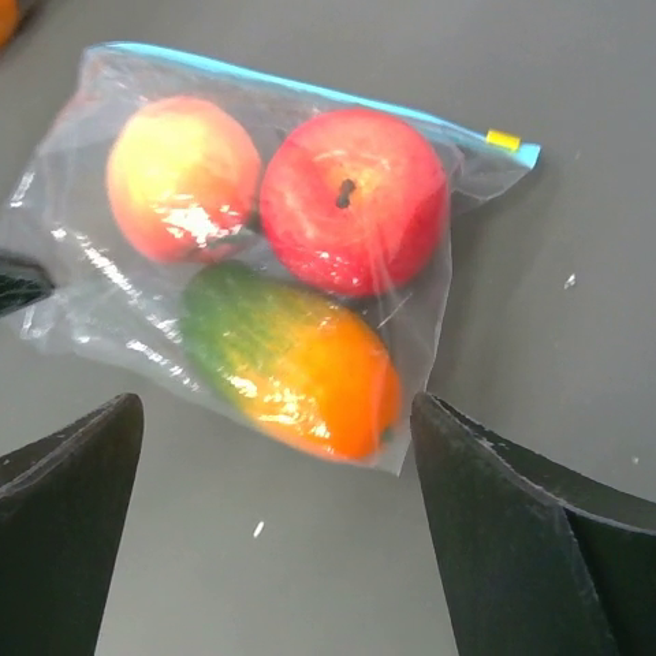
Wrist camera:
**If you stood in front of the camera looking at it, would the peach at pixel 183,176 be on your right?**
yes

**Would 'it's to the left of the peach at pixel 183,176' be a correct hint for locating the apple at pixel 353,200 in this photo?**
no

